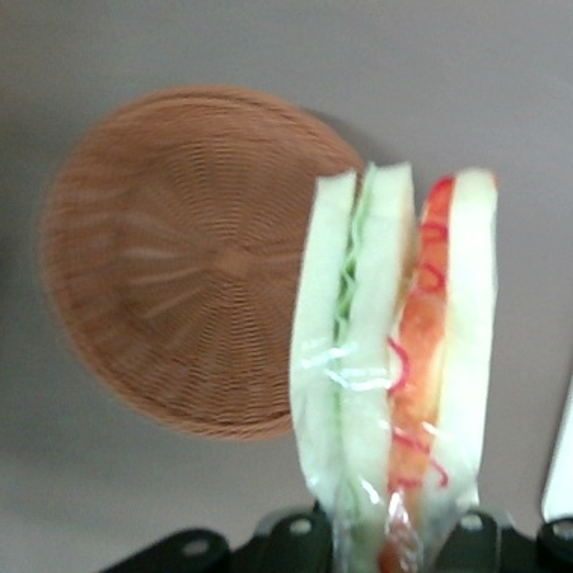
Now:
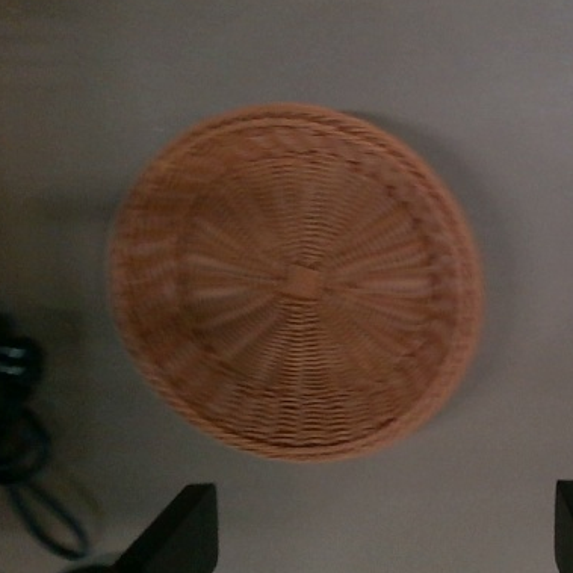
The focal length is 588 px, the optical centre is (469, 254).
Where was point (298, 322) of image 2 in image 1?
[223, 298]
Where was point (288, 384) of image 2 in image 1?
[200, 355]
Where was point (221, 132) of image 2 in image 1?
[187, 103]
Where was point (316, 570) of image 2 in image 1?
hidden
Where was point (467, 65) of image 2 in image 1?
[436, 95]
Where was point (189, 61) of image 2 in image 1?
[177, 30]
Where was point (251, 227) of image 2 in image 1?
[199, 198]
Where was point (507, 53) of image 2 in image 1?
[475, 92]
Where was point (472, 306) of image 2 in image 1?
hidden
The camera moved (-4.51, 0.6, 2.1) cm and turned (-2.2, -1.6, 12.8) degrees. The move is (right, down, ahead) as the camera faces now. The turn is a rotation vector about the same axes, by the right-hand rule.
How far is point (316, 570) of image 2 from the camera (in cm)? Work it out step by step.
In image 1: hidden, so can't triangulate
Estimated depth ≈ 57.7 cm
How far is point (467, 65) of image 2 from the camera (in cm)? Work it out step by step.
In image 1: (436, 95)
Lens distortion: small
With the camera's turn undone = (436, 95) rotated by (2.2, 1.6, -12.8) degrees = (415, 81)
Parallax in x = 415 − 467 = -52 px
Pixels from centre = 415 − 469 = -54 px
Depth = (focal length × move right − pixels from centre × move ahead) ÷ parallax = (588 × (-4.51) − (-54) × 2.1) ÷ (-52) = (-2651.88 − (-113.4)) ÷ (-52) = -2538.48 ÷ (-52) = 48.8 cm
